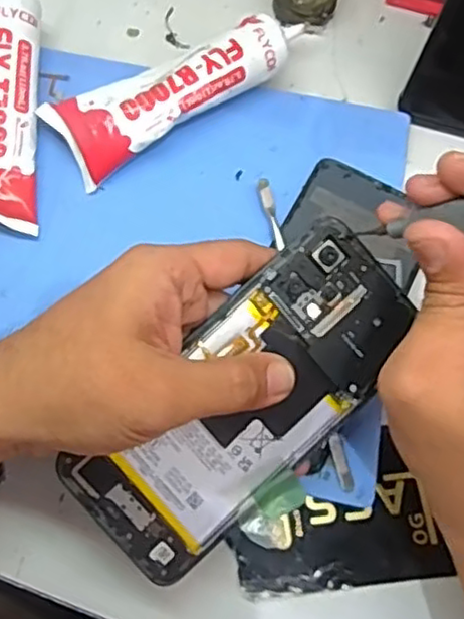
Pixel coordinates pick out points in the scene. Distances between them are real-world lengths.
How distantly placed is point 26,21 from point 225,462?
26.1cm

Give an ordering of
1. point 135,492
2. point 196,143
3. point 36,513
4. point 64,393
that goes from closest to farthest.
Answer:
1. point 64,393
2. point 135,492
3. point 36,513
4. point 196,143

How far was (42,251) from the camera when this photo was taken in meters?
0.341

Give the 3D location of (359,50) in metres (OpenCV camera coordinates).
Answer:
(0.079, -0.163, 0.402)

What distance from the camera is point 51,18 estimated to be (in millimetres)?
388

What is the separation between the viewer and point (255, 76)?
35.5 centimetres

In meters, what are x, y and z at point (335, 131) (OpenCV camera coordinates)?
(0.060, -0.104, 0.376)

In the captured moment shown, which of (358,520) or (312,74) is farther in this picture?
(312,74)

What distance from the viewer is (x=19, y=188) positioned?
1.088 ft

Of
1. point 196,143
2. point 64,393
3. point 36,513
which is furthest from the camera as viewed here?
point 196,143

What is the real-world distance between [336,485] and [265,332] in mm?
89

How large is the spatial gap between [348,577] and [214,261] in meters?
0.163

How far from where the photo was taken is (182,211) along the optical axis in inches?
13.95

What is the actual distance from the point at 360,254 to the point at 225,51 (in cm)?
14.1

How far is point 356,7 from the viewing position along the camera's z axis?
16.22 inches

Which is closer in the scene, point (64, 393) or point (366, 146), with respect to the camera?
point (64, 393)

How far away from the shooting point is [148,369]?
241 millimetres

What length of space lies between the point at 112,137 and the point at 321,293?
14.1 centimetres

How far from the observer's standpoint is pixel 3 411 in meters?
0.242

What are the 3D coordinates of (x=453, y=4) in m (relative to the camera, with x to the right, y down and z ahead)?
(0.113, -0.157, 0.333)

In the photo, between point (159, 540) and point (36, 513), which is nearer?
point (159, 540)

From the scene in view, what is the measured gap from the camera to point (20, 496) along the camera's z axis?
317mm

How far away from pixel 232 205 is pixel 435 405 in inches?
6.72
